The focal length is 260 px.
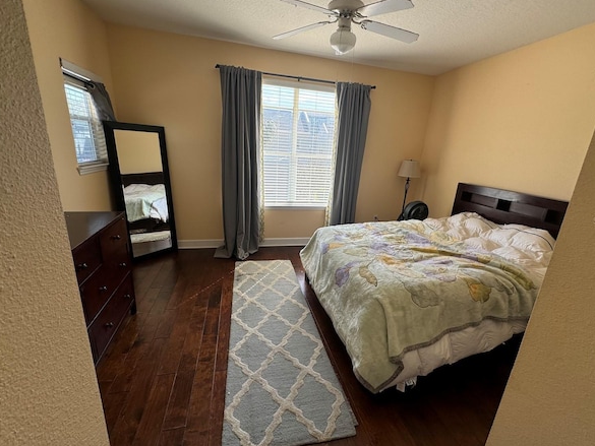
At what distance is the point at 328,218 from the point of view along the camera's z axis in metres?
3.93

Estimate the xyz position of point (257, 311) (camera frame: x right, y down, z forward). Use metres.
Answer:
(-0.35, 0.79, 2.36)

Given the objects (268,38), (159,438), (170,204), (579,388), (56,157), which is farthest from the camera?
(170,204)

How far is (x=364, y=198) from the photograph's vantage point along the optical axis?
4047mm

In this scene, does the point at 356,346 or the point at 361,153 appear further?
the point at 361,153

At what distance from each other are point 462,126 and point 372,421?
3.49 meters

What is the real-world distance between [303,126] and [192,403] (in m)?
3.20

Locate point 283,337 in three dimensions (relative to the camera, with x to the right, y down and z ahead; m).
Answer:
(-0.10, 0.89, 2.05)

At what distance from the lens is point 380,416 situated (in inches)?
59.0

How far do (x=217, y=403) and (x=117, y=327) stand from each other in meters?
1.03

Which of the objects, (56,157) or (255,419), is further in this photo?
(56,157)

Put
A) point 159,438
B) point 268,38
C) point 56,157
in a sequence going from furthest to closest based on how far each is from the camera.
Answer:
point 268,38, point 56,157, point 159,438

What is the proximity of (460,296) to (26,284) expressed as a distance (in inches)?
73.2

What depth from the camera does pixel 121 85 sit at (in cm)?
302

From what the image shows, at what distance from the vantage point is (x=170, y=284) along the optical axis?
277cm

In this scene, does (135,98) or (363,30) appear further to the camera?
(135,98)

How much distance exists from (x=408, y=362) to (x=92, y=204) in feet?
9.80

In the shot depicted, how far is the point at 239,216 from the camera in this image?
3.47 m

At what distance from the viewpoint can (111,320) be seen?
1.88 m

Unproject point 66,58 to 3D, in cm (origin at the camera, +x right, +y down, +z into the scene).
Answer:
(-188, -135, 220)

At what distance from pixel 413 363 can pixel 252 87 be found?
10.5 feet

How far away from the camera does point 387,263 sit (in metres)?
1.91

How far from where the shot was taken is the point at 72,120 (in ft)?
7.56
